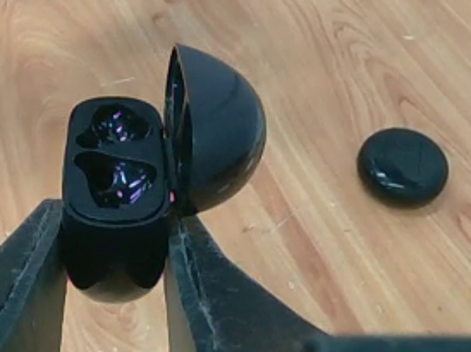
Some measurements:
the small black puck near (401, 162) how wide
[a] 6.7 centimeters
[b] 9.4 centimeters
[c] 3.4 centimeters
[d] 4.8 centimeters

[d]

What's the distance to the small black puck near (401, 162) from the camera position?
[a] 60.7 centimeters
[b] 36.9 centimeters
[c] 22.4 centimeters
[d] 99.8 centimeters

[b]

